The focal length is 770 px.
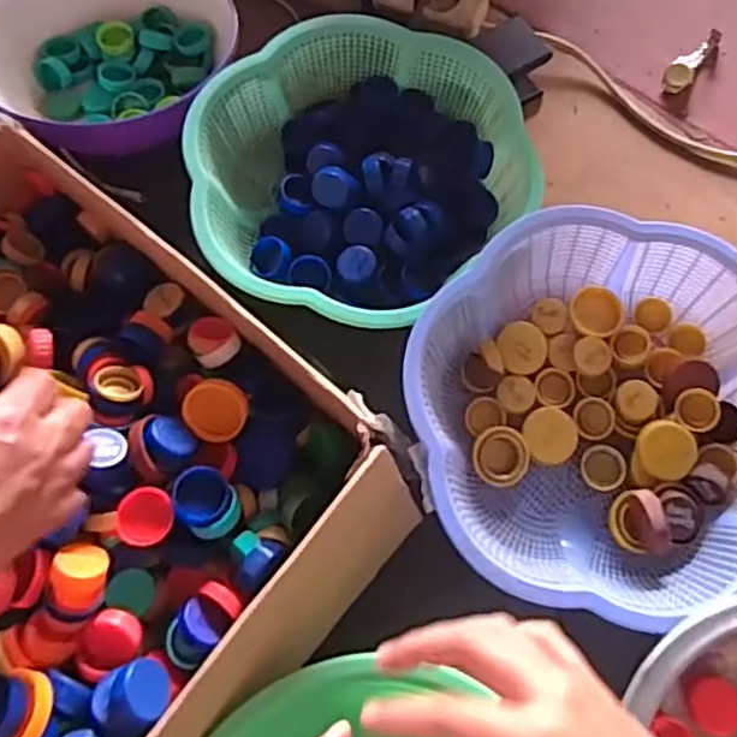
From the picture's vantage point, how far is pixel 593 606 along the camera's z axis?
18.65 inches

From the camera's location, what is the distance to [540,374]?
0.572 metres

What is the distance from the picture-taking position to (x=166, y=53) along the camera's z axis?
0.662 meters

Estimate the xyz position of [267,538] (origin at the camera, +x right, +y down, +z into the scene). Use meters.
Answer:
(-0.058, 0.096, 0.494)

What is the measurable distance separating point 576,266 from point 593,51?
0.248 meters

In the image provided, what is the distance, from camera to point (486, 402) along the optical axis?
0.569 m

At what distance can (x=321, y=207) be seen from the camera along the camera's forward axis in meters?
0.599

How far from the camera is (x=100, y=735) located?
1.478 ft

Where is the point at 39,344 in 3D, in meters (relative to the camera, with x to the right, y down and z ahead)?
(-0.213, -0.021, 0.525)

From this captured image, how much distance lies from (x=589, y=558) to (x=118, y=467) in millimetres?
311

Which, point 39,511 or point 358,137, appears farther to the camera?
point 358,137

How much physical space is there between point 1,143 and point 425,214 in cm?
31.4

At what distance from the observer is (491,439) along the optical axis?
553mm

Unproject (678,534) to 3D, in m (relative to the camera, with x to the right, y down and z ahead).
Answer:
(0.205, 0.104, 0.517)

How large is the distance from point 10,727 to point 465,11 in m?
0.616

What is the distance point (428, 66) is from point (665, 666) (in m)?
0.459

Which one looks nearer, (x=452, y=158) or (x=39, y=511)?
(x=39, y=511)

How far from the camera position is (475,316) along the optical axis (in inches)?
22.01

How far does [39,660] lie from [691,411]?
1.412 ft

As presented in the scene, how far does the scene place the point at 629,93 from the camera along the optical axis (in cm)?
66.5
